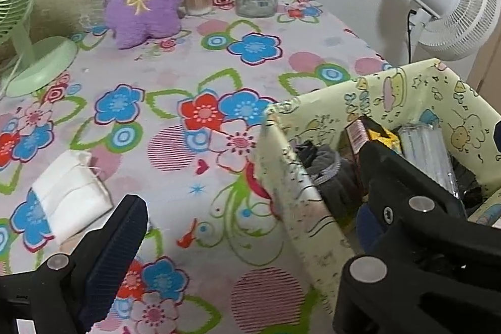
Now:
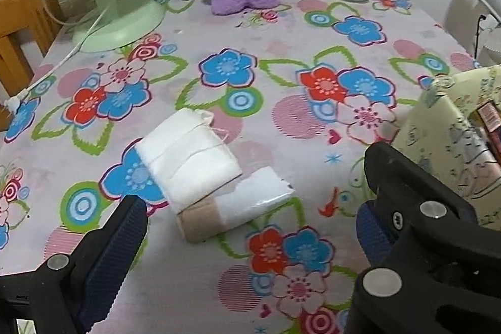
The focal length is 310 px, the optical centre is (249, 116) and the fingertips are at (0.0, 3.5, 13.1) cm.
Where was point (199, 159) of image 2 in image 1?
[73, 197]
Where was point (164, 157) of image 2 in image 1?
[50, 195]
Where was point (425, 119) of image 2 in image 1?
[265, 150]
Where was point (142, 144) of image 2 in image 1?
[36, 184]
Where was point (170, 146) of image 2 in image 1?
[54, 186]
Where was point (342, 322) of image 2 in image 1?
out of view
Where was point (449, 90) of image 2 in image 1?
[292, 115]
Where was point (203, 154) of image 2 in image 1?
[77, 192]
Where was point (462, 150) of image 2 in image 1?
[290, 185]
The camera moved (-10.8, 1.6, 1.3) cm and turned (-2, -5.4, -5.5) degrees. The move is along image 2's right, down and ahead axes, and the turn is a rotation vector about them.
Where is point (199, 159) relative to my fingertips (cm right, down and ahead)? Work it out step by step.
In image 1: (73, 197)
Lens distortion: too large to triangulate
Depth by eye ≈ 26.2 cm
Right of the camera ≈ -4.4 cm
Down from the camera ≈ 3.7 cm
From the fingertips = (right, down, depth) - fingertips = (-4.4, 3.7, 26.2) - (0.0, 3.5, 13.1) = (-4.4, 0.2, 13.1) cm
Is that point where the fingertips would close? no
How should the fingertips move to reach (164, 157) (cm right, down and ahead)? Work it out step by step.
In image 1: (50, 195)
Lens distortion: too large to triangulate
Depth by eye ≈ 26.9 cm
Right of the camera ≈ -7.7 cm
Down from the camera ≈ 3.7 cm
From the fingertips = (right, down, depth) - fingertips = (-7.7, 3.7, 26.9) - (0.0, 3.5, 13.1) = (-7.7, 0.2, 13.8) cm
Is that point where the fingertips would close? no
